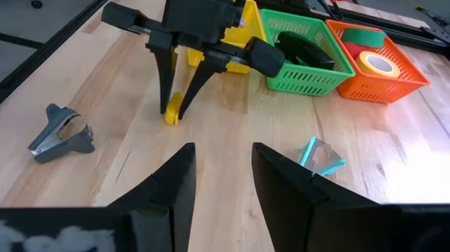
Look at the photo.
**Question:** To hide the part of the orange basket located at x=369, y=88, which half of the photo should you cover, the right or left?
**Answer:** right

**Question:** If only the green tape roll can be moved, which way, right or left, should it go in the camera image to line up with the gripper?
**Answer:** left

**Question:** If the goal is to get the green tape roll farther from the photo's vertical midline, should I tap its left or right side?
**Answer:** left

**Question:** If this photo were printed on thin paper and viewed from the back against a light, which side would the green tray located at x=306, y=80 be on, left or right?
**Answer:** left

